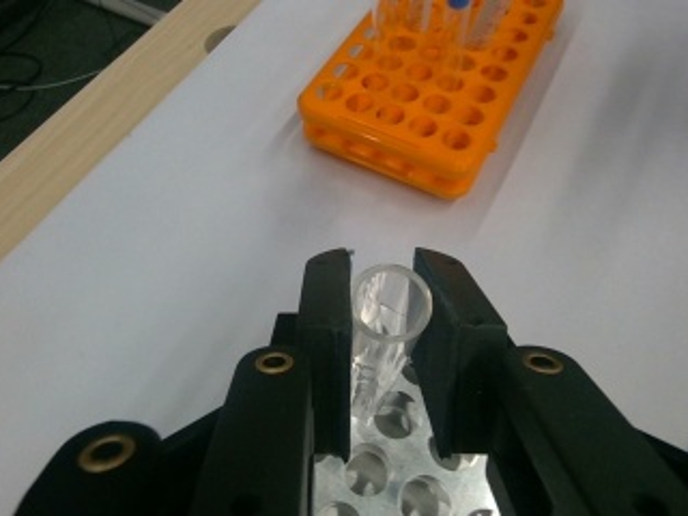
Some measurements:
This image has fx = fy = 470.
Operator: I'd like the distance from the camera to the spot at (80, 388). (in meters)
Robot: About 0.265 meters from the camera.
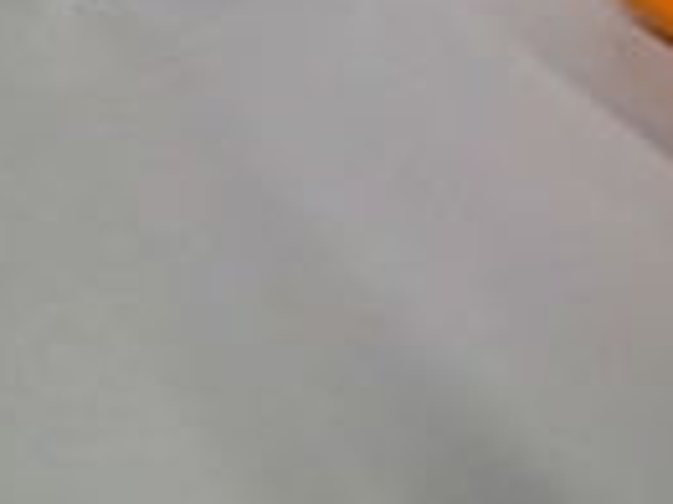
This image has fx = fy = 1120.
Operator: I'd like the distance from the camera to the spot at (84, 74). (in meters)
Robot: About 0.289 meters from the camera.
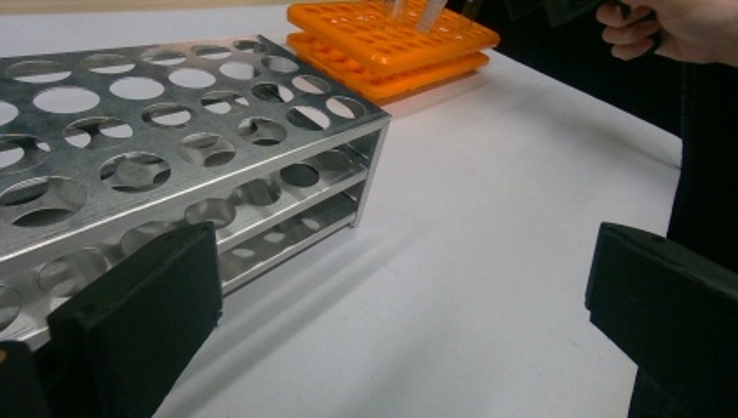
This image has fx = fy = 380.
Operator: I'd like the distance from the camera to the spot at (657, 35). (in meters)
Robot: About 0.362 meters from the camera.
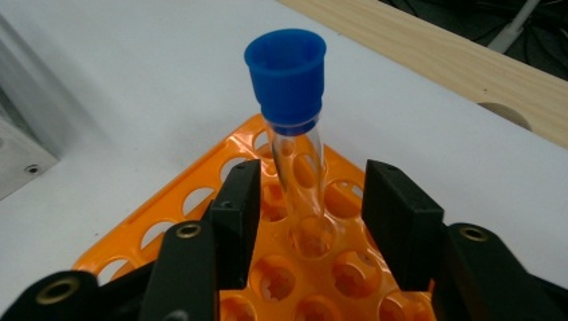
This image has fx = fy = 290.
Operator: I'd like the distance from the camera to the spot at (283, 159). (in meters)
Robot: About 0.068 meters from the camera.
